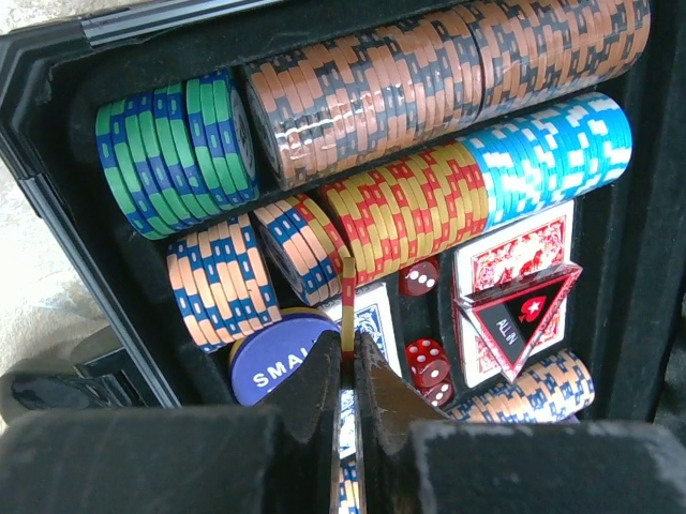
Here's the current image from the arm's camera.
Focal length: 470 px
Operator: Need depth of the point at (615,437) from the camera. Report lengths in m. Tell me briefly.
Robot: Roughly 0.032 meters from the viewpoint.
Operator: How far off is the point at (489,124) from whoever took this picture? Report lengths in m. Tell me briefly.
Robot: Depth: 0.176 meters.
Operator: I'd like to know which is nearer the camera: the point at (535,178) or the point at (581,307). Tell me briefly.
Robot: Pretty sure it's the point at (535,178).
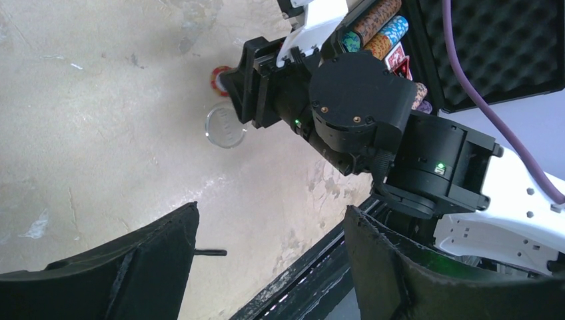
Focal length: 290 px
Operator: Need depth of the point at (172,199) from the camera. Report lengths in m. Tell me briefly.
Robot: Roughly 0.350 meters from the viewpoint.
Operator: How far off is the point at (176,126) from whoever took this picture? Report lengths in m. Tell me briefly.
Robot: Depth: 0.343 meters.
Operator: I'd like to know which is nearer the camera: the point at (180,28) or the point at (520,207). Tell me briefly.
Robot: Pretty sure it's the point at (520,207).
